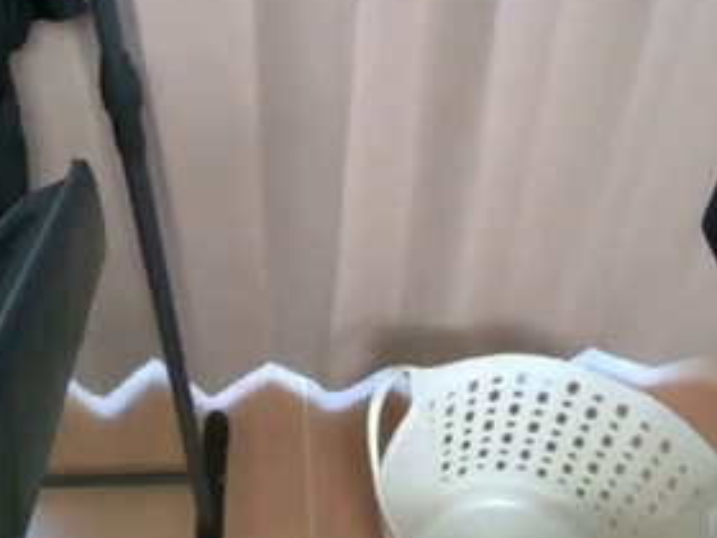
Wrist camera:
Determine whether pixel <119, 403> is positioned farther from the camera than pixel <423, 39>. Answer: yes
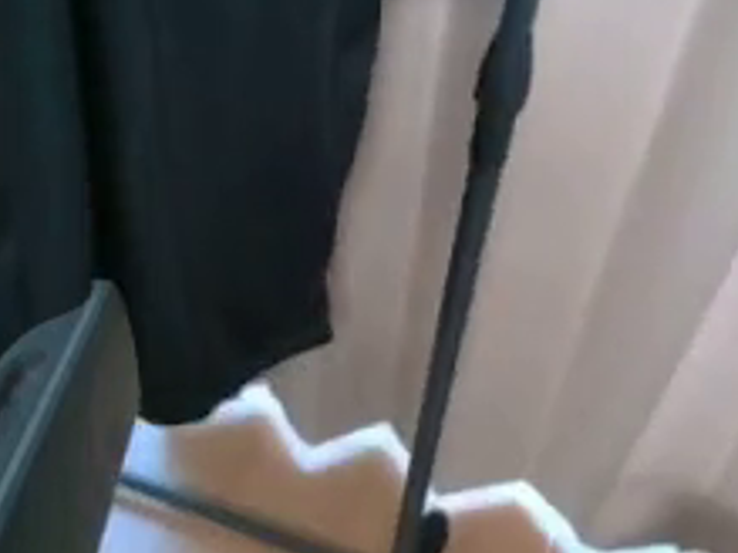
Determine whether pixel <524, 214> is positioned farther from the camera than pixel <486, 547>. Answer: no
